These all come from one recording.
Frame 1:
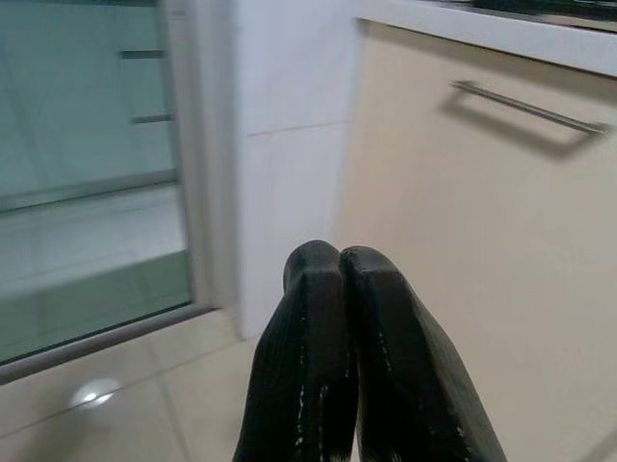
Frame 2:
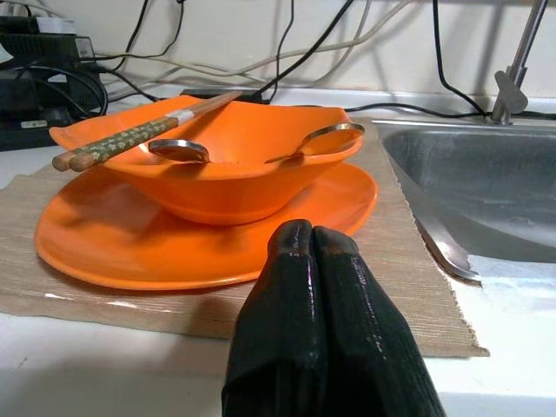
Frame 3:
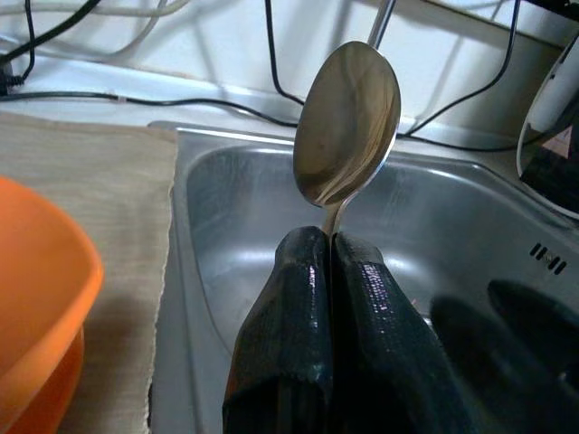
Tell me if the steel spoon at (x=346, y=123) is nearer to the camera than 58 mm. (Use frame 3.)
no
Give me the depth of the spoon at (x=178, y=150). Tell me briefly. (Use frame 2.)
It's 164 mm away.
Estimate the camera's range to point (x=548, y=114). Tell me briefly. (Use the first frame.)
Somewhere near 473 mm.
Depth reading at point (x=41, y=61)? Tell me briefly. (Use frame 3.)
I'd say 407 mm.
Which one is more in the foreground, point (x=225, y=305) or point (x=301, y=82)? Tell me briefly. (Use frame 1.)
Point (x=301, y=82) is nearer.
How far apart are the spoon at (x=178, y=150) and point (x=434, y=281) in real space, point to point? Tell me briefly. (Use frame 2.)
Somewhere around 151 mm.
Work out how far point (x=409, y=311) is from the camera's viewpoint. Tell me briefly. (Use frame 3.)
Estimated at 64 mm.
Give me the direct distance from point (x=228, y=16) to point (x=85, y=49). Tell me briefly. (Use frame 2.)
They're about 233 mm apart.
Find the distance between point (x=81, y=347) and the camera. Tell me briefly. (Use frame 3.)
The depth is 157 mm.
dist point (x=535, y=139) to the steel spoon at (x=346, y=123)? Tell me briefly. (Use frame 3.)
That's roughly 601 mm.
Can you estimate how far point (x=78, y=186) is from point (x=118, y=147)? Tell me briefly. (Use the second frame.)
Close to 95 mm.
